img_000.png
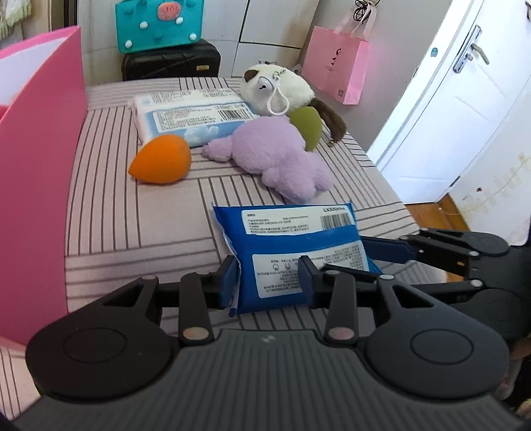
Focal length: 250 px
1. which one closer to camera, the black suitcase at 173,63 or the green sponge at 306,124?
The green sponge is closest.
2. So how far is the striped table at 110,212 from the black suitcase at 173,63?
Around 73.7 centimeters, point to point.
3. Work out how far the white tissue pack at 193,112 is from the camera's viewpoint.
Depth: 23.6 centimeters.
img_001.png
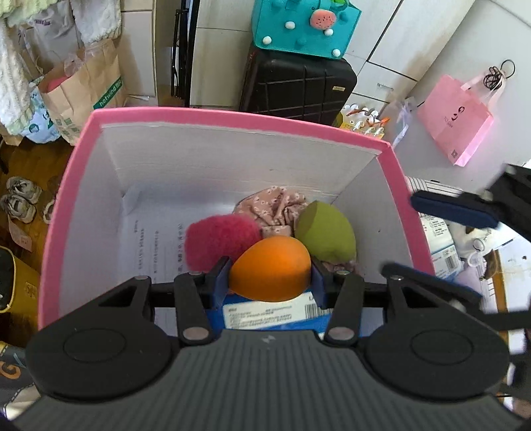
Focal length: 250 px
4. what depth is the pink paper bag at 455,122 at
Somewhere near 70.7 centimeters.
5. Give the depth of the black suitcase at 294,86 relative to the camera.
Roughly 70.7 centimeters from the viewpoint.
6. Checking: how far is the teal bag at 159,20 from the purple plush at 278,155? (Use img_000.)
~74.7 centimeters
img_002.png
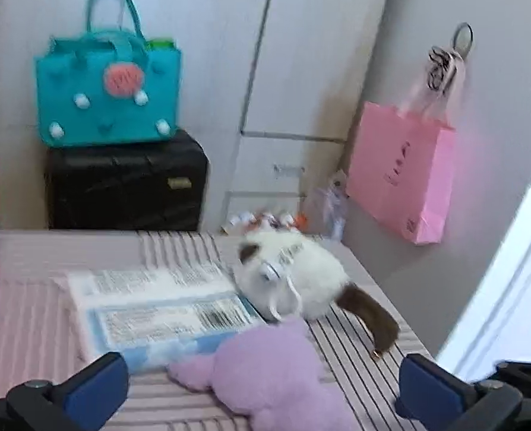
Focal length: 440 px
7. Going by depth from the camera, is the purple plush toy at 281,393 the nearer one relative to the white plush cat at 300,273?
Yes
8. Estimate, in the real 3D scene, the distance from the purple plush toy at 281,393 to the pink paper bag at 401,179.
80.4 centimeters or so.
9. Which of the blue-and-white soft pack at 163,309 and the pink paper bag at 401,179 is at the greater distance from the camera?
the pink paper bag
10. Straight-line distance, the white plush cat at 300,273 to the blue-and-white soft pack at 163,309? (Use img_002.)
Best guess: 10.2 centimeters.
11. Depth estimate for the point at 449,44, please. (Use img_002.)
93.4 centimeters or so.
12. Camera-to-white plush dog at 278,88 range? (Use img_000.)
Close to 25.1 centimeters.
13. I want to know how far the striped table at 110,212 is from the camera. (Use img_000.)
Its depth is about 16.7 centimeters.
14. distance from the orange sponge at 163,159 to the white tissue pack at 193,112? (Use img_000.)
About 8.2 centimeters apart.
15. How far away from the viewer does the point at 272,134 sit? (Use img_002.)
The depth is 122.4 centimeters.
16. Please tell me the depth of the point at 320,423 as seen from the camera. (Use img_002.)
That's 23.4 centimeters.
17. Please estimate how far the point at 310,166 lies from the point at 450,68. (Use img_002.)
55.4 centimeters
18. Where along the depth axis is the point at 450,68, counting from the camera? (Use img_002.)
Approximately 87.6 centimeters.
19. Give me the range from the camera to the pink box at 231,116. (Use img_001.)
Around 13.7 centimeters.
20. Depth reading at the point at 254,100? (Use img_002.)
Estimated at 114.7 centimeters.
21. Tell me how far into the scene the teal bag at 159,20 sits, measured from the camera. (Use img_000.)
It's roughly 57.3 centimeters from the lens.
